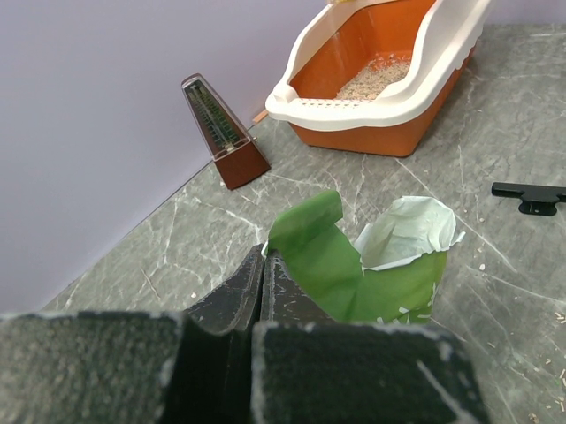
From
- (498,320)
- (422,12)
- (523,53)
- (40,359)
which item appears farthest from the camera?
(422,12)

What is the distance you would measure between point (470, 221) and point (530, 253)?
0.243ft

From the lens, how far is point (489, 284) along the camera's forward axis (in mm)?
372

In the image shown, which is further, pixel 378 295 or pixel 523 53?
pixel 523 53

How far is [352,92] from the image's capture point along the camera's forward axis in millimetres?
704

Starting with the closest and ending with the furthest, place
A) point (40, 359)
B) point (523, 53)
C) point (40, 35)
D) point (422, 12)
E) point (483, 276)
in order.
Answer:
point (40, 359) → point (483, 276) → point (40, 35) → point (523, 53) → point (422, 12)

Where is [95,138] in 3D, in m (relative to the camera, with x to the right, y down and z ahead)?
(-0.347, -0.142, 0.641)

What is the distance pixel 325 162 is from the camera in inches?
24.37

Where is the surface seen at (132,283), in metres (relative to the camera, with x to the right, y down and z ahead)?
(-0.268, 0.123, 0.616)

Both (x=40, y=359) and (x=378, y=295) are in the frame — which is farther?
(x=378, y=295)

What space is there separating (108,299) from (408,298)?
0.565 m

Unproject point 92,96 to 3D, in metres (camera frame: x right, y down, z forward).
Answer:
(-0.338, -0.210, 0.612)

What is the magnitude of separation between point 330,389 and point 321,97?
713mm

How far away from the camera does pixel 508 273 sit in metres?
0.372

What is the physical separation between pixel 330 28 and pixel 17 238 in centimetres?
70.8

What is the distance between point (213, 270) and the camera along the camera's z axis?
0.554 m

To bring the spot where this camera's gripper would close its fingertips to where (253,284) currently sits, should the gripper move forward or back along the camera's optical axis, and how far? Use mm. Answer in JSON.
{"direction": "back", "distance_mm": 48}

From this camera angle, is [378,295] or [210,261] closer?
[378,295]

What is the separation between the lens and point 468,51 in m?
0.511

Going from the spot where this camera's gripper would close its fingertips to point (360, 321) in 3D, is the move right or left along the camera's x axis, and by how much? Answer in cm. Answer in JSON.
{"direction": "right", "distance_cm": 5.2}

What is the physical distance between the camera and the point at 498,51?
24.76 inches

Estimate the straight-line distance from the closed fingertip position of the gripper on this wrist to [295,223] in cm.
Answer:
2.2

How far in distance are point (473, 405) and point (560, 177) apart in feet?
1.675

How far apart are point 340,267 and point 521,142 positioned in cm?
43.1

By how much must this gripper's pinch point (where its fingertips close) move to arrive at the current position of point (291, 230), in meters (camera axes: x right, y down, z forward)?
(0.010, -0.010, 0.011)

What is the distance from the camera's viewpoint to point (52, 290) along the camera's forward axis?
69.4cm

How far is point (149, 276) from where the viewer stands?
60.8cm
